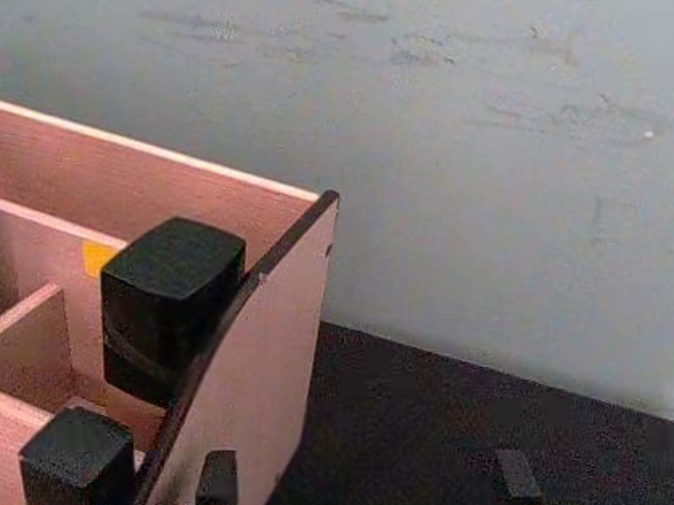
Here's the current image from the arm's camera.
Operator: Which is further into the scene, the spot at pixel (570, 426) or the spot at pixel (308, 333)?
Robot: The spot at pixel (570, 426).
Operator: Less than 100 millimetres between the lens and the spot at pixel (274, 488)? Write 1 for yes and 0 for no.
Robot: 0
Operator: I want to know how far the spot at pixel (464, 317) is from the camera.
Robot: 394 millimetres.
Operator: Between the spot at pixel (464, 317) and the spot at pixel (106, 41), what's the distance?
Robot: 268 millimetres.
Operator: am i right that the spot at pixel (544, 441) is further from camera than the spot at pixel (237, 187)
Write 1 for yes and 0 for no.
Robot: 1
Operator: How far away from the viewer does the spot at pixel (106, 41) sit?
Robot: 367 millimetres.
